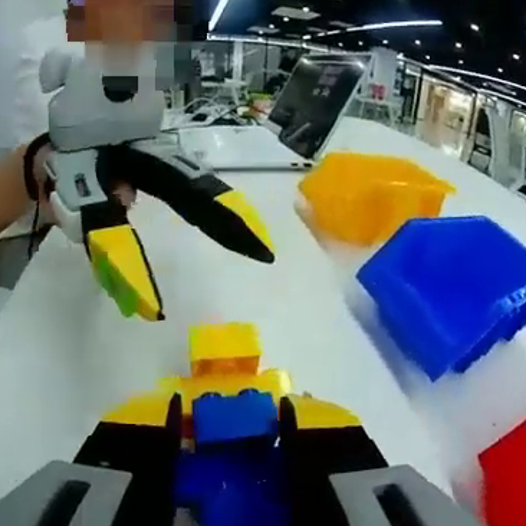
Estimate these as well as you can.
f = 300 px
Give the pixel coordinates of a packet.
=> I can't find the packet in this picture.
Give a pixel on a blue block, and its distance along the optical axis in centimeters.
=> (230, 474), 8 cm
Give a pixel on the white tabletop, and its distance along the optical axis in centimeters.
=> (237, 295), 25 cm
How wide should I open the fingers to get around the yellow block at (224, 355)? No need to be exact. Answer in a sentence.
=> In reality, the yellow block at (224, 355) is 3 cm wide.
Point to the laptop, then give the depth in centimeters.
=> (316, 101), 56 cm
